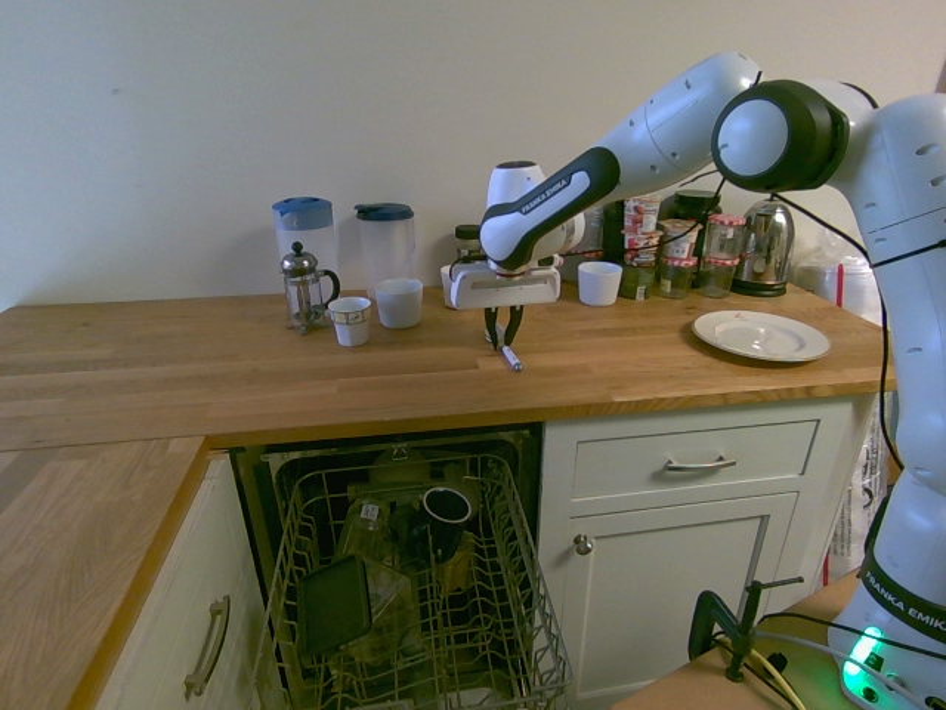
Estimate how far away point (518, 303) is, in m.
1.079
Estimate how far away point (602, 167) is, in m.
0.733
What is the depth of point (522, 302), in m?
1.079
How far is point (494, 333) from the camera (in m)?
1.109
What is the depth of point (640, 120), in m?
0.714
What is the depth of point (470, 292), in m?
1.044
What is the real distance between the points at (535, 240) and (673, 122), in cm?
23.5
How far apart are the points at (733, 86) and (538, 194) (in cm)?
26.2
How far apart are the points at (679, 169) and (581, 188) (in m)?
0.118
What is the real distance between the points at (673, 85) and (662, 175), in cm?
10.1
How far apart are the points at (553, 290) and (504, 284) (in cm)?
9.4
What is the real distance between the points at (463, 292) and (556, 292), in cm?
17.4
